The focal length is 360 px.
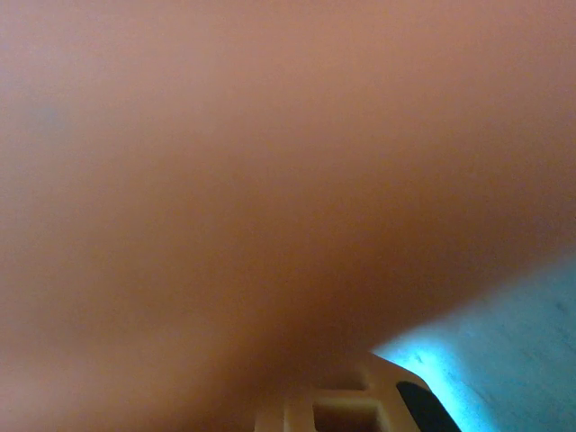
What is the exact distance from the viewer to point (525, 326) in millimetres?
62

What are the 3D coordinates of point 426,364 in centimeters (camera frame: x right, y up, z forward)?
(3.8, -4.0, 9.4)

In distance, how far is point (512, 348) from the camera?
65 millimetres

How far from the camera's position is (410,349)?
0.328 feet

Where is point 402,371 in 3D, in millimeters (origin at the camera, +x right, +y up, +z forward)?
(23, -30, 68)

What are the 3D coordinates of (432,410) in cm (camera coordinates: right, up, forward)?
(2.3, -3.1, 5.6)

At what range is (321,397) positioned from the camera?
60 millimetres

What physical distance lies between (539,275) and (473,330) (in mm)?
23

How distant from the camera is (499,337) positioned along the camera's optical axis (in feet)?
0.224

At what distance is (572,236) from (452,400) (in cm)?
5.5

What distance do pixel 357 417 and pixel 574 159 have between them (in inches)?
2.04

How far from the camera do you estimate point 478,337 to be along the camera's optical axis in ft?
0.242

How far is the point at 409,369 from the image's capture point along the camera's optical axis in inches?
4.03

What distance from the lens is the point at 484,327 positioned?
7.2 centimetres

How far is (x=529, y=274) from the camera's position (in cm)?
5.9
